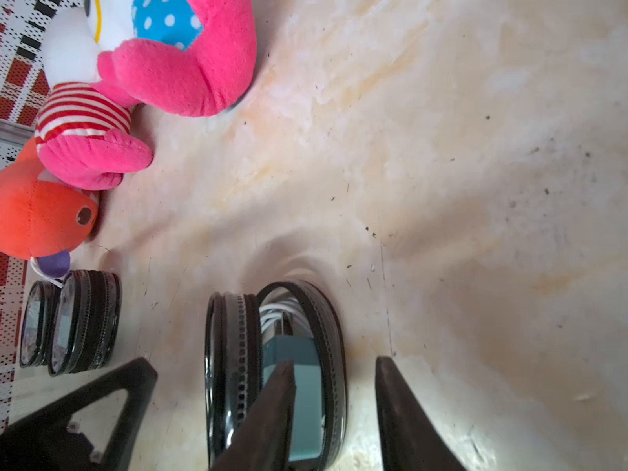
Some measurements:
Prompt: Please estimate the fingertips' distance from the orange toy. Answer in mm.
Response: 380 mm.

